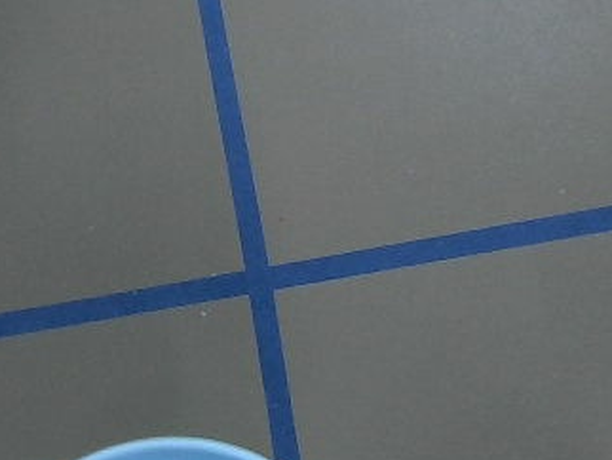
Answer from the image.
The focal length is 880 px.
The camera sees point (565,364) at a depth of 34.9 centimeters.
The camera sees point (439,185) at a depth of 36.5 centimeters.
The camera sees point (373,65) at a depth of 37.6 centimeters.
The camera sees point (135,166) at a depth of 37.5 centimeters.
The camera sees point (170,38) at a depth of 38.4 centimeters.
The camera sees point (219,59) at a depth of 38.1 centimeters.
